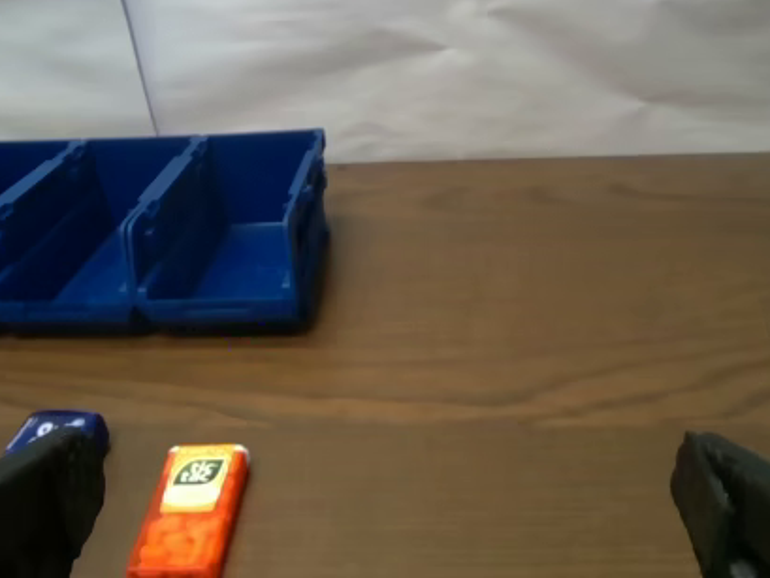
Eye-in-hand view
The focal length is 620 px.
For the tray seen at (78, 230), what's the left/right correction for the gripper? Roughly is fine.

Left by 9 inches

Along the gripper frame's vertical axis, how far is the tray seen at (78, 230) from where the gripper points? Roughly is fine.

Down by 5 inches

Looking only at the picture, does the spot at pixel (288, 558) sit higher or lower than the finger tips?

Lower

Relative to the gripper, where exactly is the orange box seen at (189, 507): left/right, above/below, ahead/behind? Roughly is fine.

Left by 4 inches, down by 6 inches and forward by 4 inches

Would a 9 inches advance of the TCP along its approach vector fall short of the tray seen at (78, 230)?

Yes

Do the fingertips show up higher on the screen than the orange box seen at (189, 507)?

Yes

